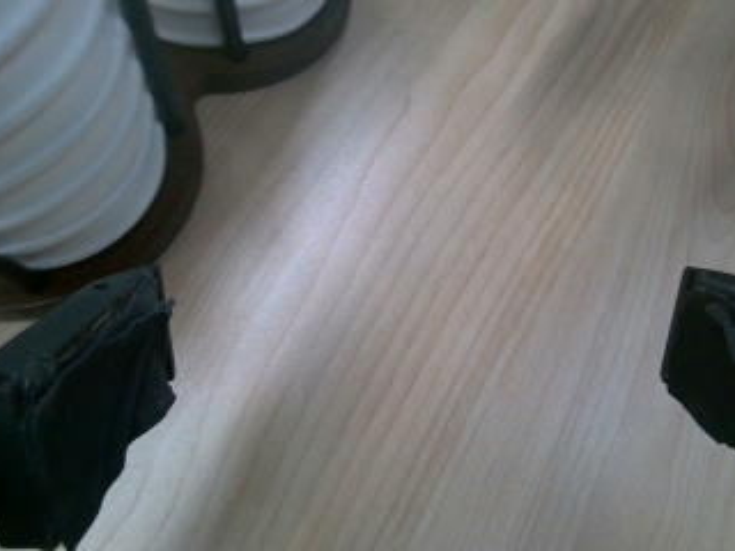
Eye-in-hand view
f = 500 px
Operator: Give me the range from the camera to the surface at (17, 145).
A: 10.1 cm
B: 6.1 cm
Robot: A
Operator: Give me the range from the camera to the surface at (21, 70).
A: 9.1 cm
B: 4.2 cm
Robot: A
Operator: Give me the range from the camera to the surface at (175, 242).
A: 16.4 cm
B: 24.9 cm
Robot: A
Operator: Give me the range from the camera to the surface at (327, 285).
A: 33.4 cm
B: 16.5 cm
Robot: B
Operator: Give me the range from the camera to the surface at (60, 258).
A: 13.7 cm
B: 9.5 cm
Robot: A
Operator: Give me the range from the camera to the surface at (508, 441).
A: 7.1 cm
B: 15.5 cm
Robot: B
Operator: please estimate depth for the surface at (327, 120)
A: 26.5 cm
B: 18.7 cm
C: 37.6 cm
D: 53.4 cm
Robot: B
